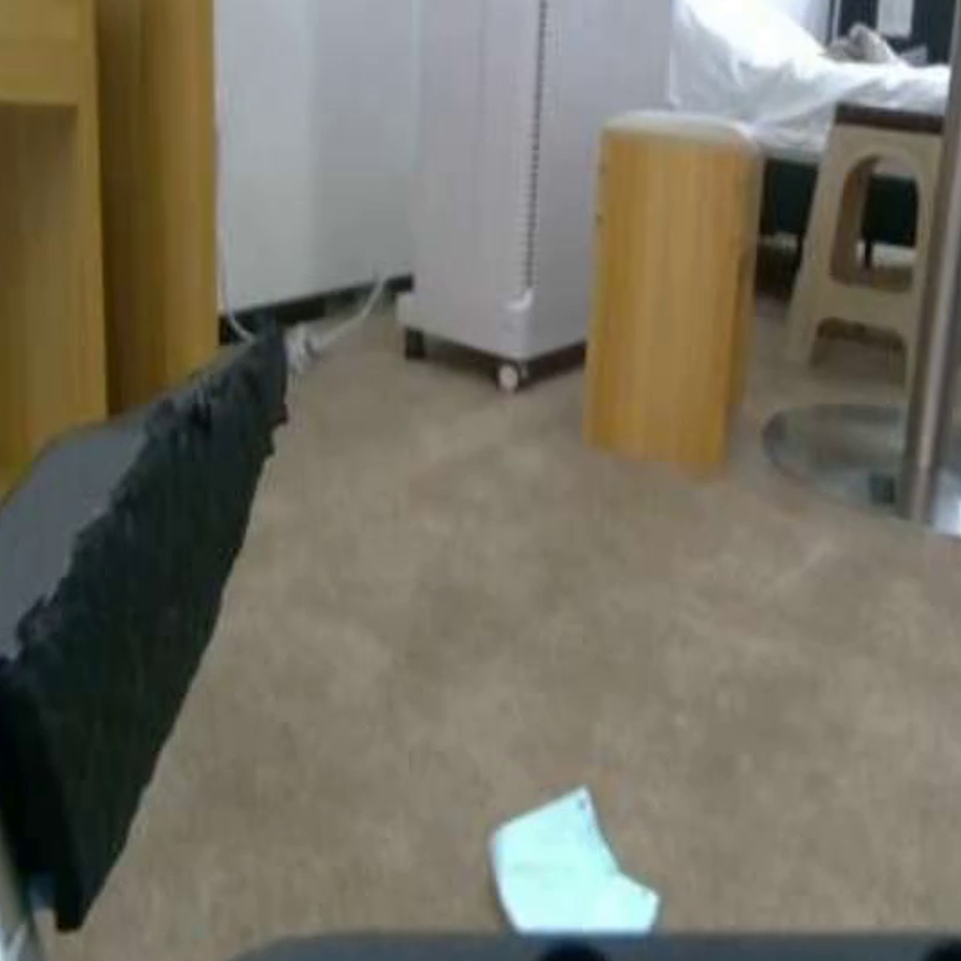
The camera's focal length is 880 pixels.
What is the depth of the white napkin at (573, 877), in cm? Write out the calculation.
Actual size ≈ 8.5 cm
Edge pixels: (505, 912), (614, 858)
Size in pixels = √((614 - 505)² + (912 - 858)²) = 122 px
Depth = focal length · actual size / size in pixels = 880 · 8.5 / 122 = 61.3 cm
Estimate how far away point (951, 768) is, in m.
0.80
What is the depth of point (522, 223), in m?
1.62
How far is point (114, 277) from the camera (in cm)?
94.3
